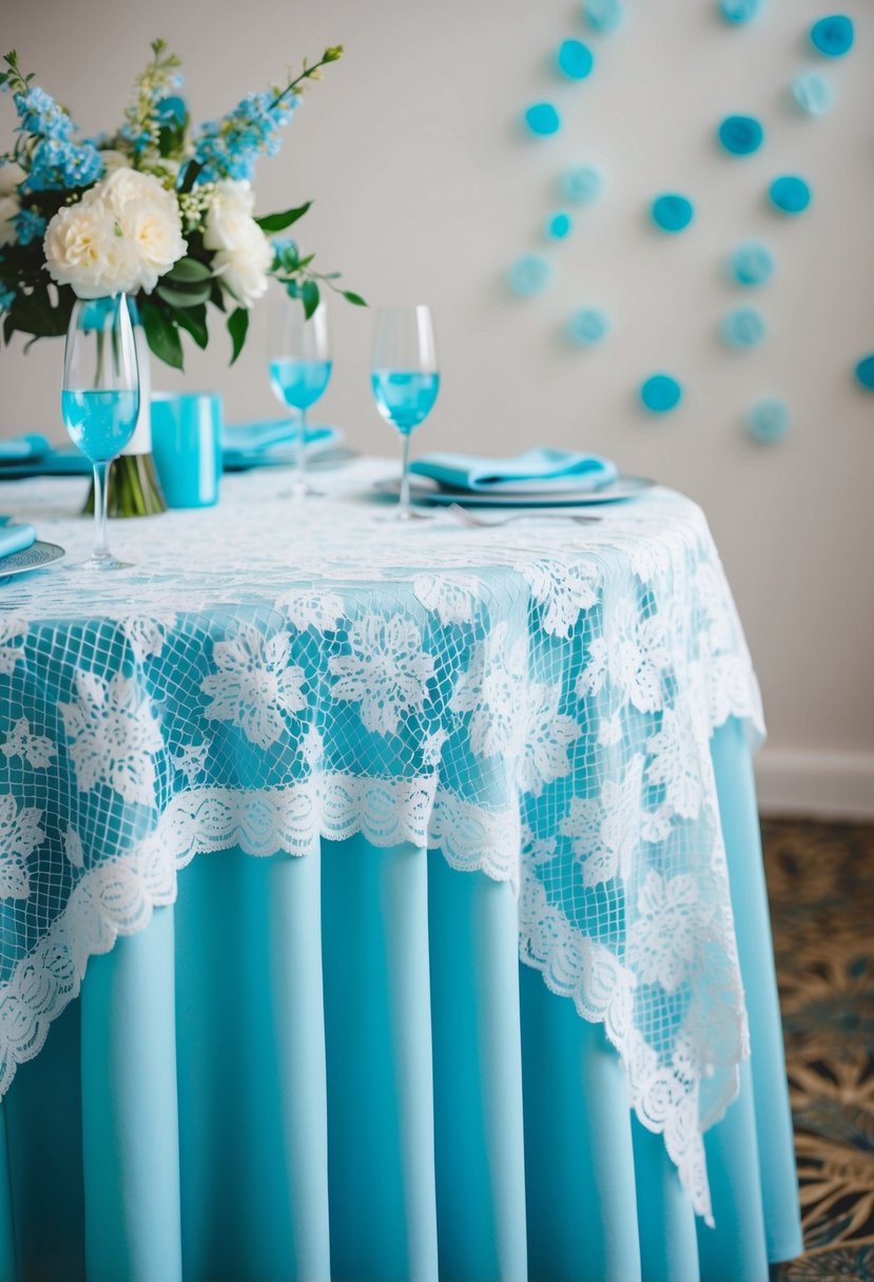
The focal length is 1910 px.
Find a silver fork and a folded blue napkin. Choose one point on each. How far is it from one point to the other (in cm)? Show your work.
Silver fork: at (516, 517), depth ~ 179.9 cm
Folded blue napkin: at (518, 472), depth ~ 189.4 cm
Difference across the image ~ 5.1 cm
Depth difference = 189.4 - 179.9 = 9.5 cm
Straight-line distance = sqrt(difference across the image**2 + depth difference**2) = sqrt(5.1**2 + 9.5**2) = 10.8 cm
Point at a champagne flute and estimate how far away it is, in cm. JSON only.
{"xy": [101, 399], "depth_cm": 154.7}
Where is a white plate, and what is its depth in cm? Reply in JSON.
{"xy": [517, 500], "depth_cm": 184.0}
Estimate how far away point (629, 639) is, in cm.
157.8
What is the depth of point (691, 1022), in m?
1.64
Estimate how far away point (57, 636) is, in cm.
137.9
